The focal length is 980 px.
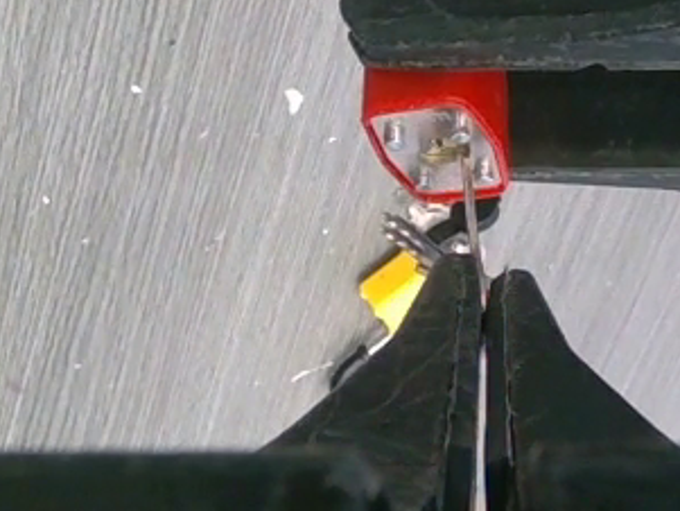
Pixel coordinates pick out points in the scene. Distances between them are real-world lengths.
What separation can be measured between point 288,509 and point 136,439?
42.3 cm

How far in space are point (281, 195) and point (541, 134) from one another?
0.25 meters

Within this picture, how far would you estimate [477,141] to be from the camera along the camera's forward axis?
0.15 m

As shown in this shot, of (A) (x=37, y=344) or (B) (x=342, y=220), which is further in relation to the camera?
(B) (x=342, y=220)

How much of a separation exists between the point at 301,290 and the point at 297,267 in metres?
0.01

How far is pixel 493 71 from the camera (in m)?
0.15

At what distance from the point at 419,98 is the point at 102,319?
28.3cm

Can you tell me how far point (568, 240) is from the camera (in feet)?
1.72

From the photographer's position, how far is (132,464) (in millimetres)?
36

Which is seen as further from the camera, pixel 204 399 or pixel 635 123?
pixel 204 399

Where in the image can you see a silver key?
[468, 204]

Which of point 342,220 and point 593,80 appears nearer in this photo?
point 593,80

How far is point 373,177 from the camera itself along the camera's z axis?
16.97 inches

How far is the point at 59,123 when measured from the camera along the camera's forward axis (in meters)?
0.35

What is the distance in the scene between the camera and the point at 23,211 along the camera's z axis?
1.182 feet

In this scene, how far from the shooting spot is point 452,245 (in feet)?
1.48

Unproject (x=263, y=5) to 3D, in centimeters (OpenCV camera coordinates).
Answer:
(-2.7, -9.2, 36.0)

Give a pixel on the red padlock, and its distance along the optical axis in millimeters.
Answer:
(439, 123), 146 millimeters

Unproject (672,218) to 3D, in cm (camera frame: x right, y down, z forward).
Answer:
(19.9, -2.2, 56.3)
